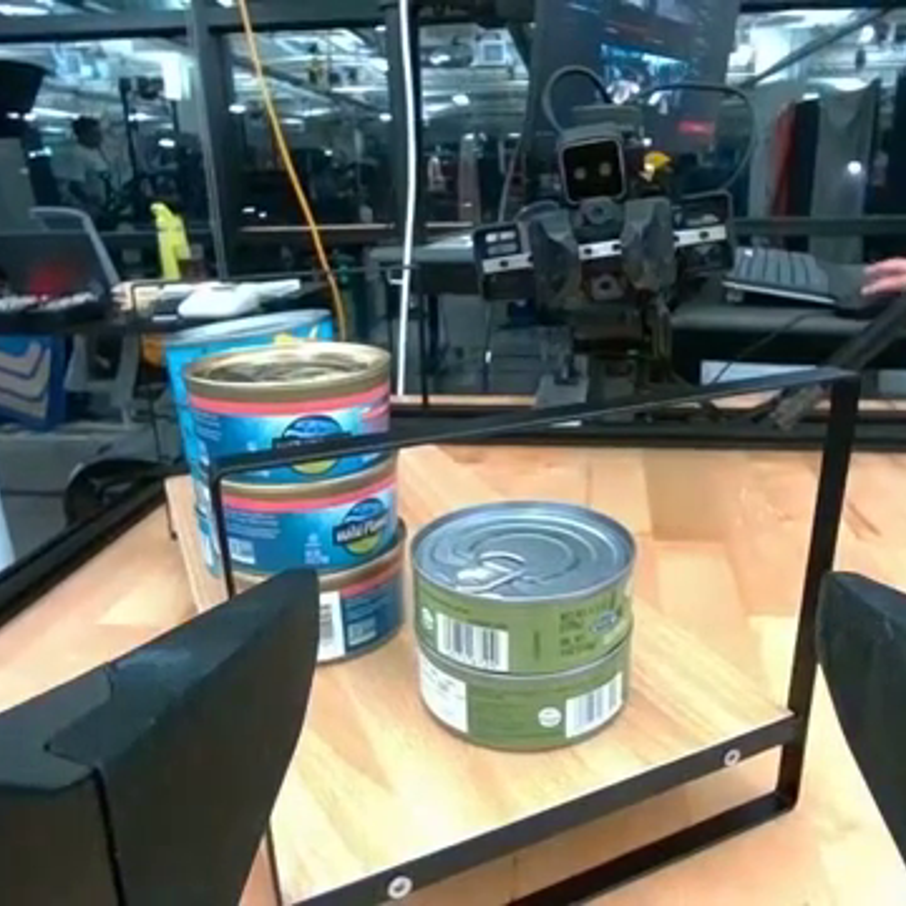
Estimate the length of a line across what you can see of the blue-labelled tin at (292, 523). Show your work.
Real span ~ 6.9 cm
Edges: (227, 532), (394, 510)
Apparent span = sqrt((394 - 227)**2 + (532 - 510)**2) = 168 px
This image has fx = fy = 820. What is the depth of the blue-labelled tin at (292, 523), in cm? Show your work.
Depth = focal length * real span / apparent span = 820 * 6.9 / 168 = 33.7 cm
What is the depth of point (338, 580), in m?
0.342
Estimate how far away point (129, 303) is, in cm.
219.9
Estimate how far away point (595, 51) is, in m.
1.047
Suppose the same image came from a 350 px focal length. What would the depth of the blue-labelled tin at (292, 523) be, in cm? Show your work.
Depth = focal length * real span / apparent span = 350 * 6.9 / 168 = 14.4 cm
